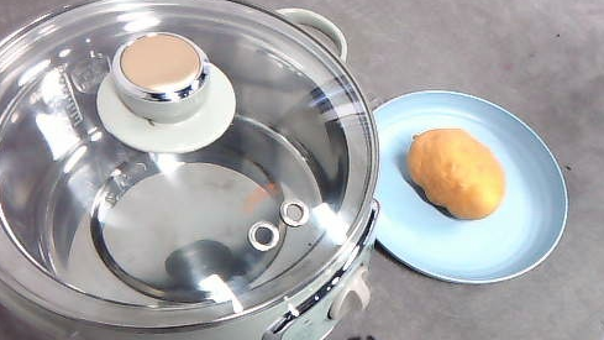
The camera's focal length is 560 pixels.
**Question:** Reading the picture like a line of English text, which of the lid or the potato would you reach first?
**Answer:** The lid

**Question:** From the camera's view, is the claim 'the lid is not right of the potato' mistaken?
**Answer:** No

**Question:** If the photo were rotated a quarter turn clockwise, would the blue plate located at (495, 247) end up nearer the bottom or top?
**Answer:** Bottom

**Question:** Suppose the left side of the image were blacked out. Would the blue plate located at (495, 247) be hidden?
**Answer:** No

